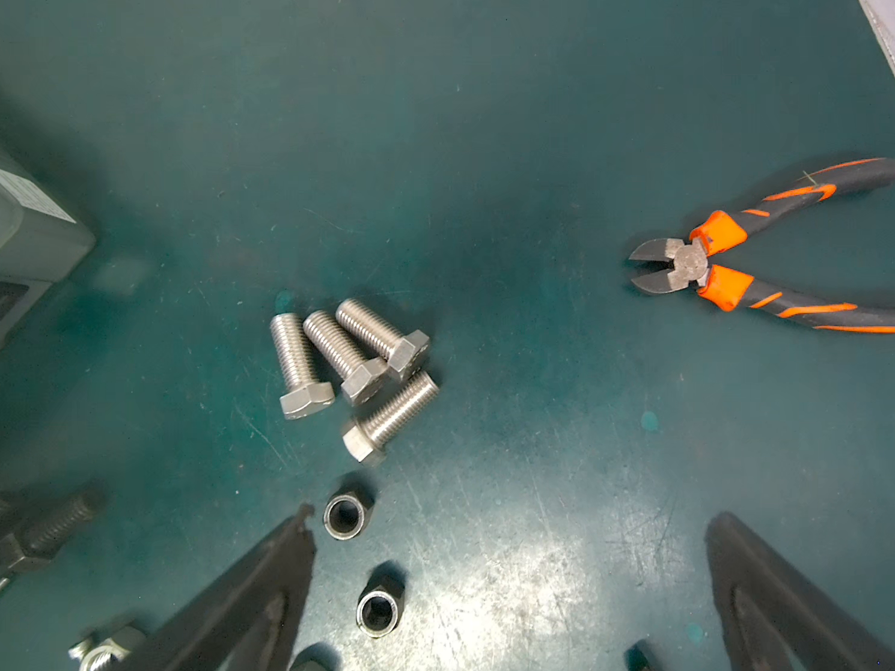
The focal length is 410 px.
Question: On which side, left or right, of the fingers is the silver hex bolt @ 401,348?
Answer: Left for the silver hex bolt @ 401,348.

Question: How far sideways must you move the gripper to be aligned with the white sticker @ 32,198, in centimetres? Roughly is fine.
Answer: My estimate is 24 cm left.

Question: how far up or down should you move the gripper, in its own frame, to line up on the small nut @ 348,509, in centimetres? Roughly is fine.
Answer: Move the gripper 10 cm down.

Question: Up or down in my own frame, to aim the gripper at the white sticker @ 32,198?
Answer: Go up.

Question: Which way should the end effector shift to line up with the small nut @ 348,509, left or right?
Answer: Left, as far as I can tell.

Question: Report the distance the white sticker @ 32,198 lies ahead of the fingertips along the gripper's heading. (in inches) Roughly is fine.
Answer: Approximately 6 in.

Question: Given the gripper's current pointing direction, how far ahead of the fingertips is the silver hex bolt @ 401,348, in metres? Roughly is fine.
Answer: Close to 0.12 m.

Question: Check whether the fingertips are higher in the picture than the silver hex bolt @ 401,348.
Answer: No.

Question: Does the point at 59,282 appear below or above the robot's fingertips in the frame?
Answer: The point at 59,282 appears above the robot's fingertips in the frame.

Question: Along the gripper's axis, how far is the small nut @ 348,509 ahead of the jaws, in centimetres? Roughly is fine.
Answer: 9 cm from the fingertips.

